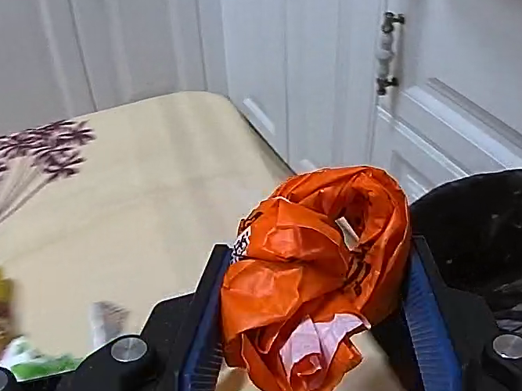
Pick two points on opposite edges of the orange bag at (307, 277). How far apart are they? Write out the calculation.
True size ≈ 3.9 cm
Edges: (233, 256), (396, 304)
Size in the image = √((396 − 233)² + (304 − 256)²) = 170 px
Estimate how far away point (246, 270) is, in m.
0.10
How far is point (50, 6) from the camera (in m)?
0.87
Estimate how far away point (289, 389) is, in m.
0.09
